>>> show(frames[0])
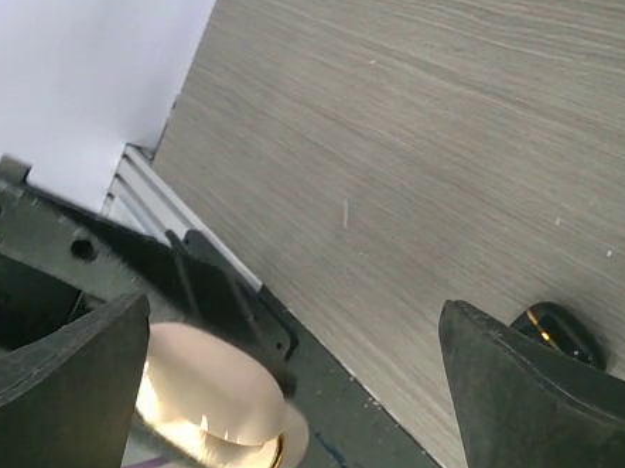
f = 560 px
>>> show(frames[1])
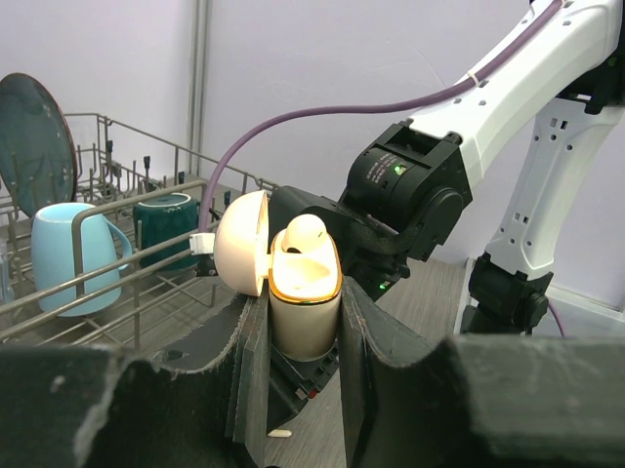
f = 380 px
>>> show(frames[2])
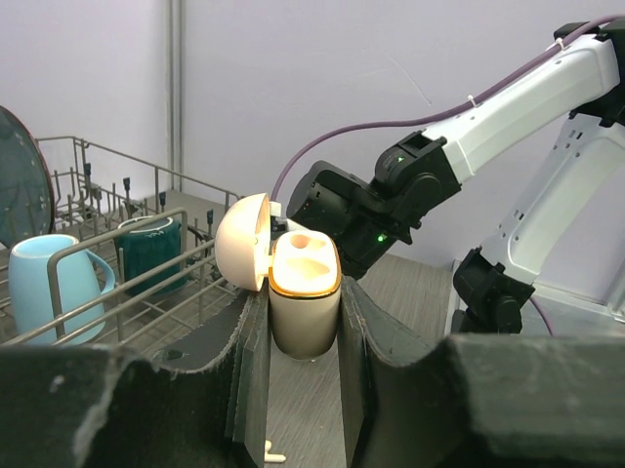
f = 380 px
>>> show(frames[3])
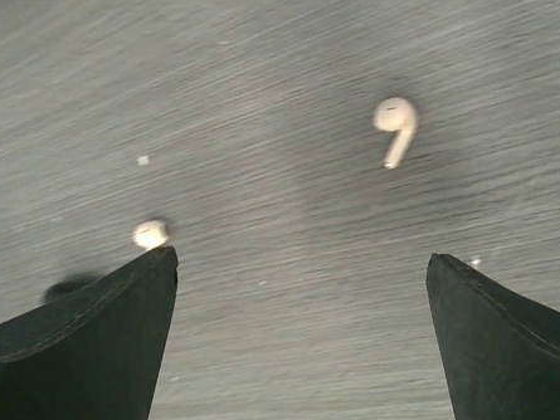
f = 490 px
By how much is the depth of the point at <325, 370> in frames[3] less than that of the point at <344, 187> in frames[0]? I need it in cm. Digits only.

19.2

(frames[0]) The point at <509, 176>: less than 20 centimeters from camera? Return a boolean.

False

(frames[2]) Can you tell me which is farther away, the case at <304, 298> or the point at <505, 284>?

point at <505, 284>

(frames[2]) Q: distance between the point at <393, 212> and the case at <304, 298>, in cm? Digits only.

27.9

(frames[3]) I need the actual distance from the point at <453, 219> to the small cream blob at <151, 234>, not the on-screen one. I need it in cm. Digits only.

16.1

